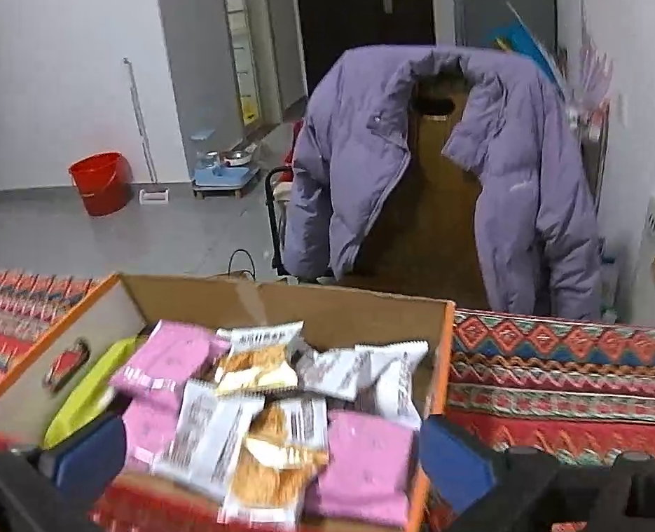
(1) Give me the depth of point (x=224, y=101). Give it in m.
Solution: That's 3.212 metres.
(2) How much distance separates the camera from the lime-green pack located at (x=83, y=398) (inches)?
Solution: Looks like 15.3 inches.
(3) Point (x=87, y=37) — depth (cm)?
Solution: Roughly 250.1 centimetres from the viewpoint.
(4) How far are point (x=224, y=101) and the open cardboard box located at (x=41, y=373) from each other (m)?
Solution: The distance is about 3.076 metres.
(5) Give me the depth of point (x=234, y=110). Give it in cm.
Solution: The depth is 336.8 centimetres.
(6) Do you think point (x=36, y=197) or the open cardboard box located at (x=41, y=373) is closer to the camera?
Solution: I'd say the open cardboard box located at (x=41, y=373).
